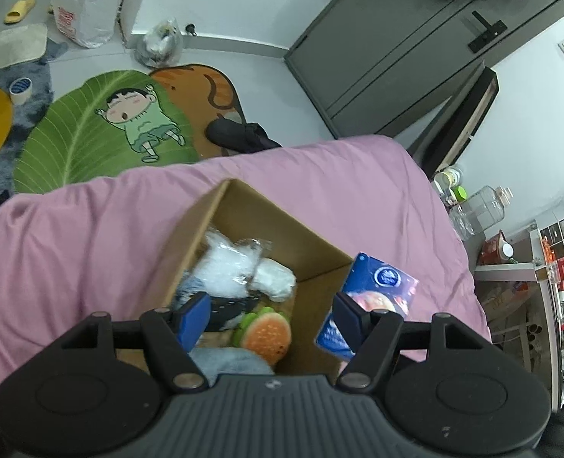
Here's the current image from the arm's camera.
true distance pixel (372, 362) to pixel (277, 196): 0.31 metres
lens-to-pixel (372, 362) distance: 0.07 metres
pixel (176, 245) depth from viewpoint: 0.22 metres
nearest pick (pixel (104, 361), pixel (30, 235)): Pixel (104, 361)
camera-to-pixel (110, 141) distance: 0.70 metres
camera-to-pixel (277, 196) distance: 0.36 metres
pixel (384, 172) z-depth: 0.53 metres
